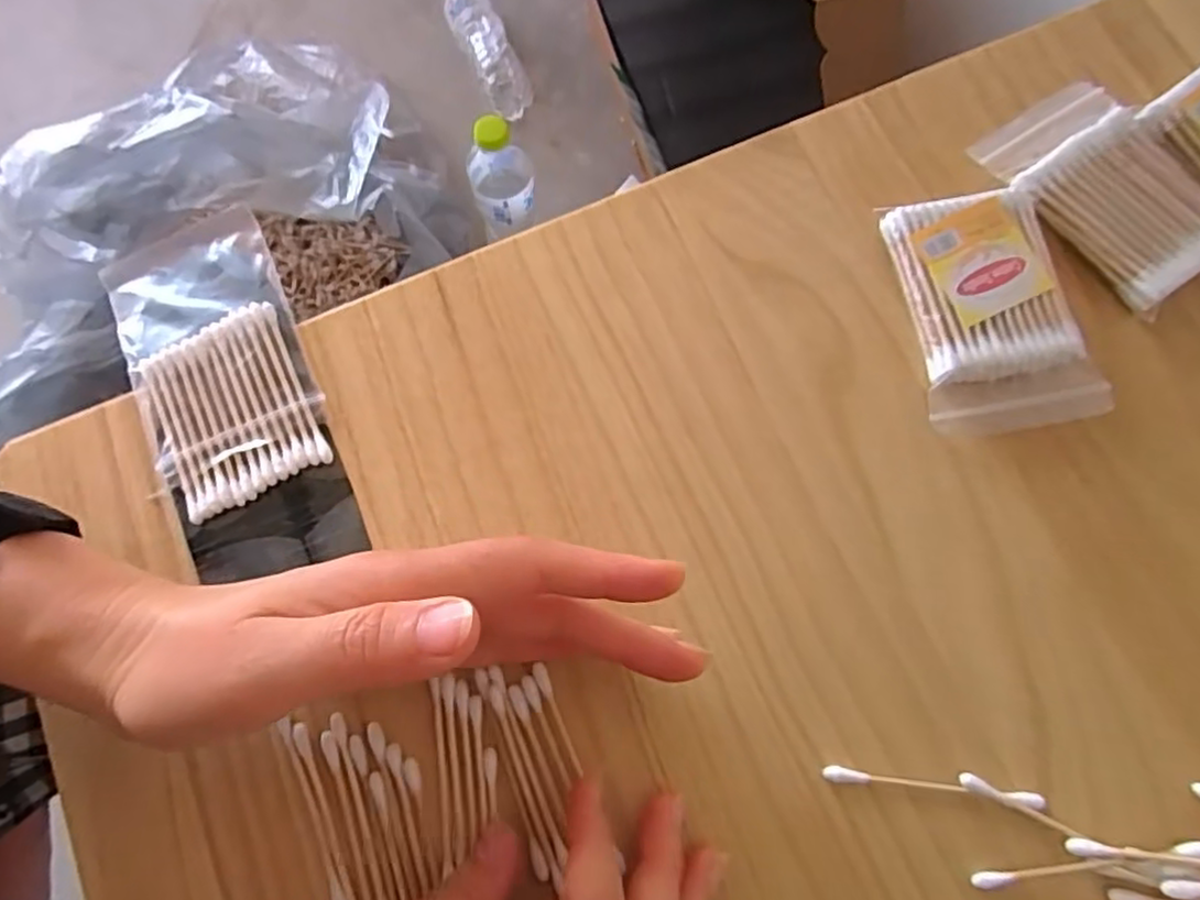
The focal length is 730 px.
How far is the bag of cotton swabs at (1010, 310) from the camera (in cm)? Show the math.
Edge pixels: (964, 195), (1027, 428)
Physical span ≈ 9.2 cm
Span in the image = √((1027 − 964)² + (428 − 195)²) = 241 px
Depth = focal length × physical span ÷ span in the image = 730 × 9.2 ÷ 241 = 27.9 cm
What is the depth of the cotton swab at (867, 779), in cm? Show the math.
Edge pixels: (821, 772), (1046, 803)
Physical span ≈ 7.5 cm
Span in the image = √((1046 − 821)² + (803 − 772)²) = 227 px
Depth = focal length × physical span ÷ span in the image = 730 × 7.5 ÷ 227 = 24.1 cm
